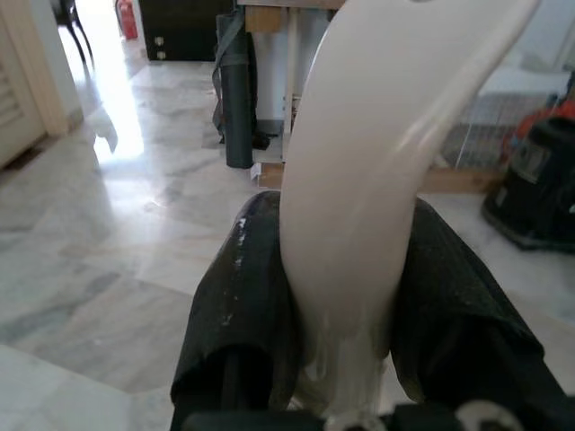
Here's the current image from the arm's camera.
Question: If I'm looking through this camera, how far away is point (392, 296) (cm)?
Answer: 6.3 cm

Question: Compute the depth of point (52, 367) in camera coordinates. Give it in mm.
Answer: 857 mm

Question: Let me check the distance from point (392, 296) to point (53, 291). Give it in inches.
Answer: 47.4 in

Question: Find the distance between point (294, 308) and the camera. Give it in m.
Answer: 0.065 m

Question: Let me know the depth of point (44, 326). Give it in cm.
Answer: 93.9 cm

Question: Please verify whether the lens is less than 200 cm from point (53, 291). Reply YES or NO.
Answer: YES

